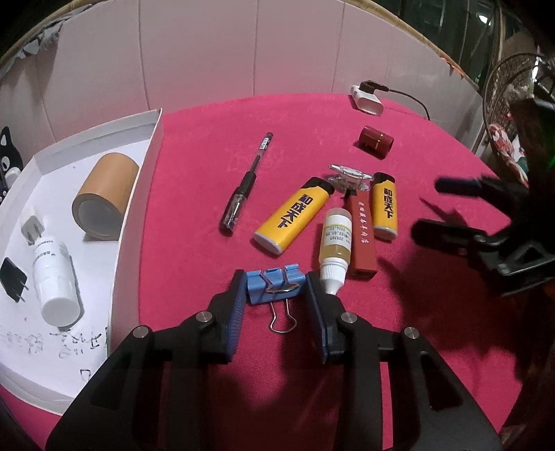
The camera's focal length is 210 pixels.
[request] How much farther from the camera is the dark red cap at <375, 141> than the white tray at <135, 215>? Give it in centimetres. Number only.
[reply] 10.3
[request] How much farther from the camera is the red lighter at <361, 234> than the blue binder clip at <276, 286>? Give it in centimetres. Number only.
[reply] 2.8
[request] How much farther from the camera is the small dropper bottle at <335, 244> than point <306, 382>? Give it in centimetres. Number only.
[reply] 3.7
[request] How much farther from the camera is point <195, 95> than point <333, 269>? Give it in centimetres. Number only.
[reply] 18.3
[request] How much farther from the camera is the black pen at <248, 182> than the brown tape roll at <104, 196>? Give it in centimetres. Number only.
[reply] 7.1
